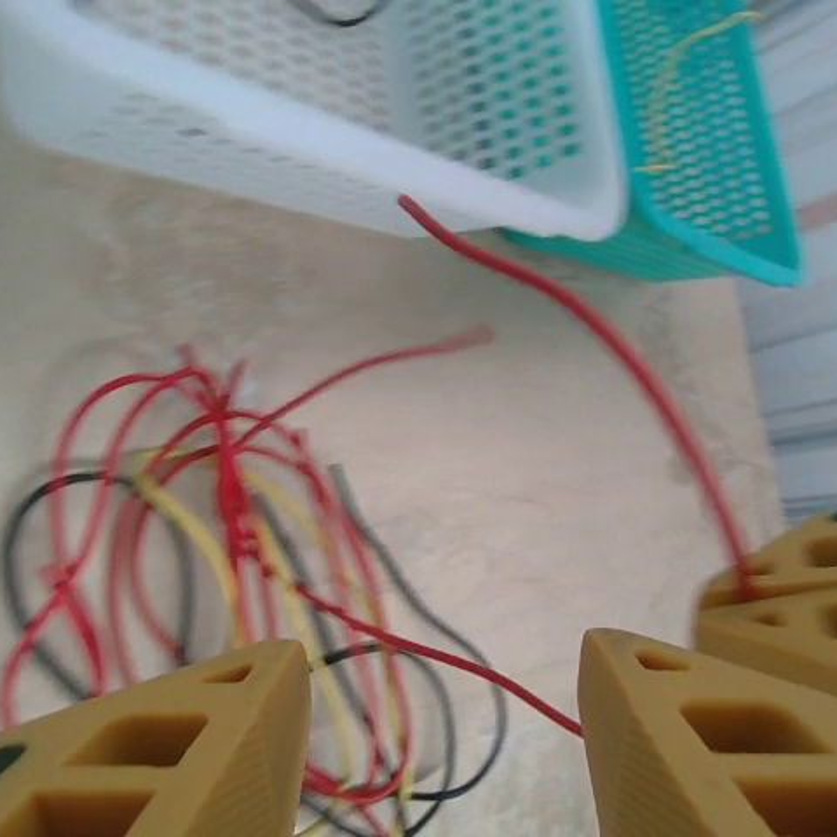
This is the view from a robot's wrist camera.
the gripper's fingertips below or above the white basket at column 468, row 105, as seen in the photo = below
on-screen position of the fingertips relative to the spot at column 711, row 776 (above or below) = above
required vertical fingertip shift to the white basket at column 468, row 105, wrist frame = 6 cm up
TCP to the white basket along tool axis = 31 cm
